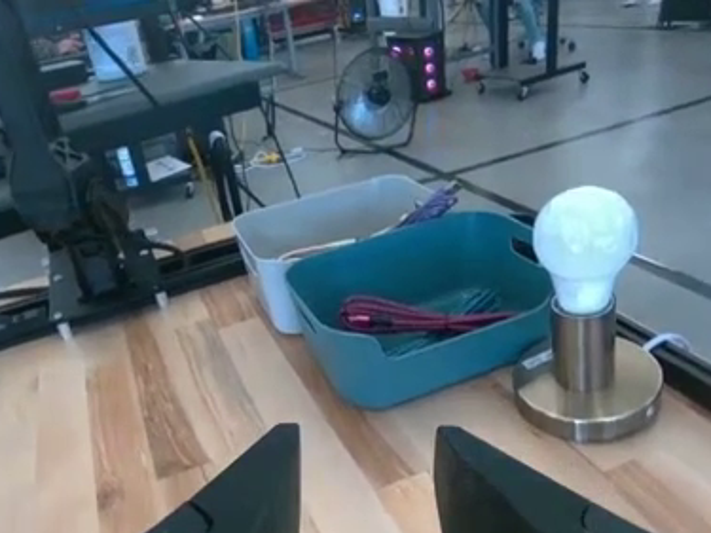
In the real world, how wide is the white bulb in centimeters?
approximately 5.5 centimetres

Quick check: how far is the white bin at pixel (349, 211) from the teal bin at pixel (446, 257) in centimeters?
approximately 14.5 centimetres

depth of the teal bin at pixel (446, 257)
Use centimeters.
approximately 56.2 centimetres

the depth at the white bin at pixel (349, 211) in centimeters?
approximately 66.4 centimetres

